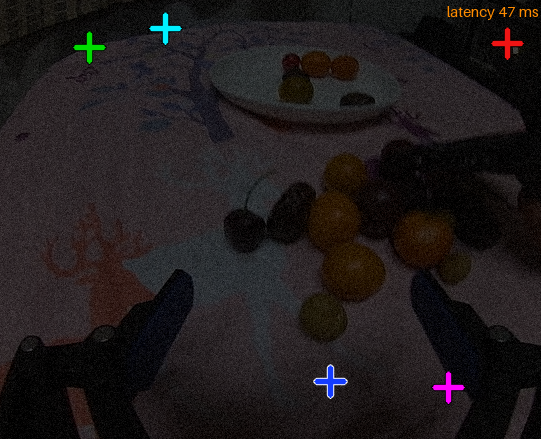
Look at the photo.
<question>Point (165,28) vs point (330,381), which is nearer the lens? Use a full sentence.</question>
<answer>Of point (165,28) and point (330,381), nearest the camera position is point (330,381).</answer>
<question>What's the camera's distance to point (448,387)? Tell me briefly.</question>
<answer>The camera's distance to point (448,387) comes out to 12.9 centimetres.</answer>
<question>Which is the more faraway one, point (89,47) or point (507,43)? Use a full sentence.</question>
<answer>Comparing how far point (89,47) and point (507,43) are from the camera, the farther is point (89,47).</answer>
